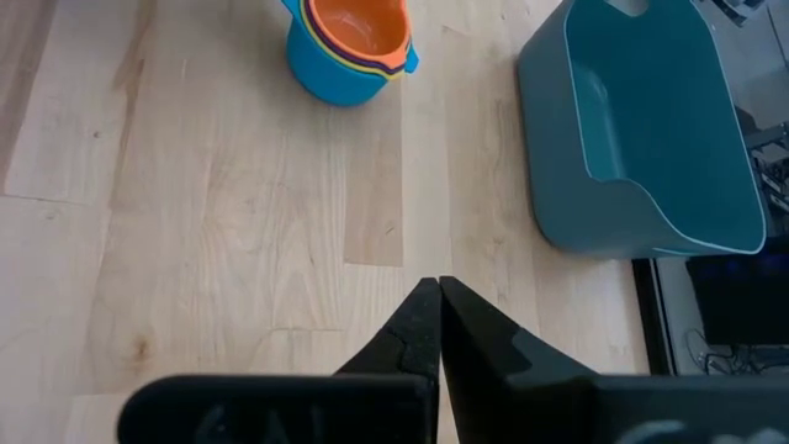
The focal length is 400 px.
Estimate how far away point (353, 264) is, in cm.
28.5
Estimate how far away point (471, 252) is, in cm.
34.0
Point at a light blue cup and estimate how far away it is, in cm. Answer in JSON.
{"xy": [340, 85], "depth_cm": 27.8}
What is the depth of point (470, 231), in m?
0.346
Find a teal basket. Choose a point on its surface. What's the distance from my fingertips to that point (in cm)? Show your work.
Where the fingertips would meet: pixel (435, 292), depth ≈ 10.9 cm
Teal basket: pixel (620, 112), depth ≈ 48.5 cm
Forward = object depth - fingertip depth = 48.5 - 10.9 = 37.6 cm
Right of the fingertips ≈ 26.3 cm
Down from the fingertips ≈ -15.5 cm
Straight-line distance = sqrt(forward^2 + right^2 + down^2) = sqrt(37.6^2 + 26.3^2 + (-15.5)^2) = 48.4 cm
